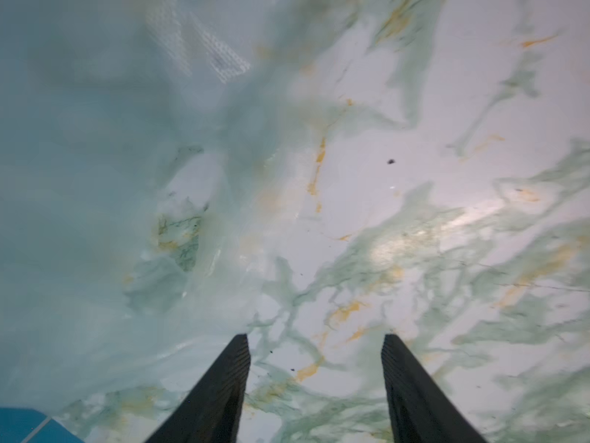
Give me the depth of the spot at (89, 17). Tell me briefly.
112 mm.
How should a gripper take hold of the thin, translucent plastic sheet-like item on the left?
It should pinch a loose fold or edge gently and lift slowly to avoid tearing the plastic.
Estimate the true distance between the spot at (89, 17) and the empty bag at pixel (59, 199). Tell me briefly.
About 96 mm apart.
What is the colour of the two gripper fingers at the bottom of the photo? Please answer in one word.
Black
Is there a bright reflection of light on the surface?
Yes, there is.
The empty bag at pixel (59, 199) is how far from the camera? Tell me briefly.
Close to 154 mm.
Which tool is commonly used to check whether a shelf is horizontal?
A spirit level
